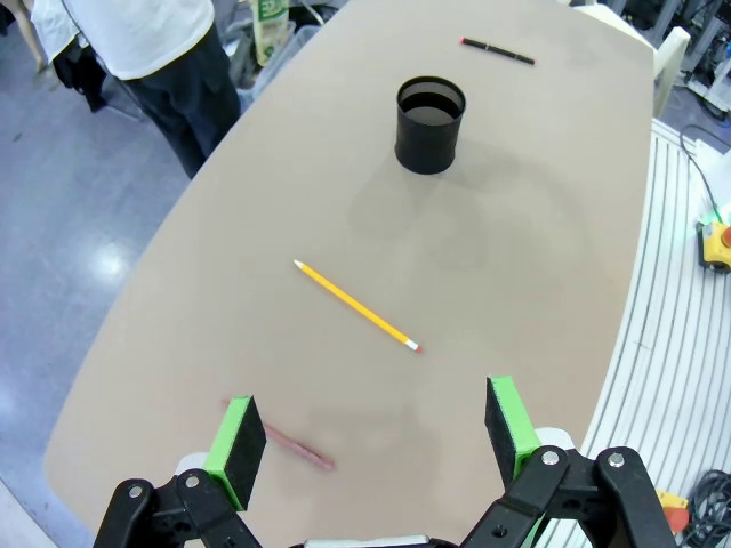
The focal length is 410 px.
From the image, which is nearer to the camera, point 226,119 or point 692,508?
point 692,508

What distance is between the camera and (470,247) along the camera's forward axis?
494mm

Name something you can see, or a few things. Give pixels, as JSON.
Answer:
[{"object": "pen holder", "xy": [431, 125]}]

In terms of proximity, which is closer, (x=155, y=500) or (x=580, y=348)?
(x=155, y=500)

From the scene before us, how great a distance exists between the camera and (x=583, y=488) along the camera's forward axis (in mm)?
84

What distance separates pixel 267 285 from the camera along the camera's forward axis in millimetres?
488

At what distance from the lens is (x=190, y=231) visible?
1.703ft

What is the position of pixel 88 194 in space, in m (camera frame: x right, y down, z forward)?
(-1.401, -0.433, 1.721)

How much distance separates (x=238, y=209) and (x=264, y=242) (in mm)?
65

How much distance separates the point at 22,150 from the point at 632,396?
10.312 ft

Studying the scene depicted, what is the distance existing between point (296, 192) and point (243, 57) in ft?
4.89

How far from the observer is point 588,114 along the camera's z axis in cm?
56.2

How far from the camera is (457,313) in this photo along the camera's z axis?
1.533 ft

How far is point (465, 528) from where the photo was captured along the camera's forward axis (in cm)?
38.5

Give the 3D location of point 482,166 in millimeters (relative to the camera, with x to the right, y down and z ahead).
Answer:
(155, -155, 532)

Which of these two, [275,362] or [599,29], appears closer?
[275,362]

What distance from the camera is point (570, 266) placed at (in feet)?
1.57

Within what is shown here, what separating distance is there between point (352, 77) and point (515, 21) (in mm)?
353
